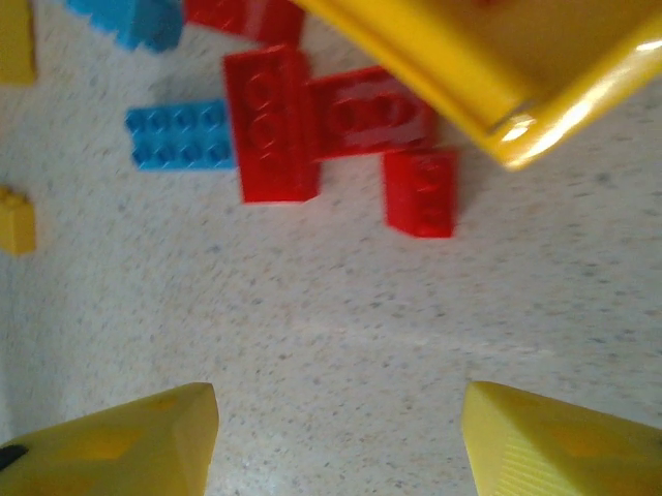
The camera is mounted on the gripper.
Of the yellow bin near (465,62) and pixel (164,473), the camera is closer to pixel (164,473).
